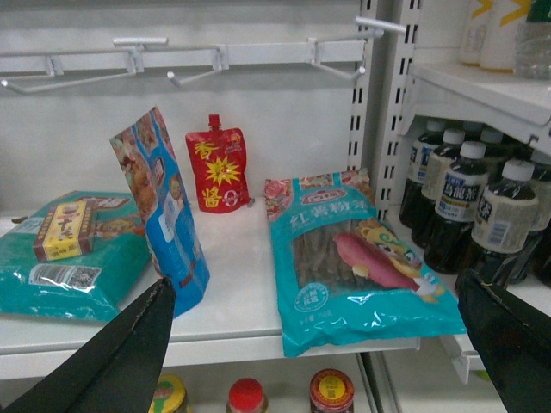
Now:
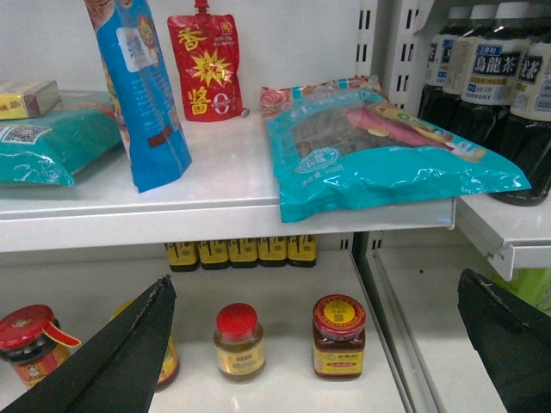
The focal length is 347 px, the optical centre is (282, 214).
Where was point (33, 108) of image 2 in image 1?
[85, 248]
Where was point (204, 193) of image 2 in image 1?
[223, 320]
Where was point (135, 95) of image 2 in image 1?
[171, 256]
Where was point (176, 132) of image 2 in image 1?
[198, 262]
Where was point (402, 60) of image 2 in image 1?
[388, 154]
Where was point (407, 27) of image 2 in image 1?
[392, 129]
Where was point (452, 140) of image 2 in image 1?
[420, 270]
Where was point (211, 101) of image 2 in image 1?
[222, 197]
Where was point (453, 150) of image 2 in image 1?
[418, 288]
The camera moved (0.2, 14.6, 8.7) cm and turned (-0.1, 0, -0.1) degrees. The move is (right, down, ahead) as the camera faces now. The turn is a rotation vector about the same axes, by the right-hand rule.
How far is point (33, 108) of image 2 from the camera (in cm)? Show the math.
Same point in image 1: (85, 248)
Lens distortion: small
Without the rotation = (85, 248) rotated by (0.1, 0, 0.1) degrees = (85, 247)
Disparity in y = 247 - 108 = 139 px
Pixels from centre = 247 - 214 = 33 px
Depth = (focal length * move down - pixels from centre * move ahead) / disparity = (347 * 14.6 - 33 * 8.7) / 139 = (5066.2 - 287.1) / 139 = 4779.1 / 139 = 34.4 cm
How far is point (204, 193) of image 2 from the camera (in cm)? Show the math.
Same point in image 1: (223, 320)
Lens distortion: small
Without the rotation = (223, 320) rotated by (0.1, 0, 0.1) degrees = (223, 319)
Disparity in y = 319 - 193 = 126 px
Pixels from centre = 319 - 214 = 105 px
Depth = (focal length * move down - pixels from centre * move ahead) / disparity = (347 * 14.6 - 105 * 8.7) / 126 = (5066.2 - 913.5) / 126 = 4152.7 / 126 = 33.0 cm
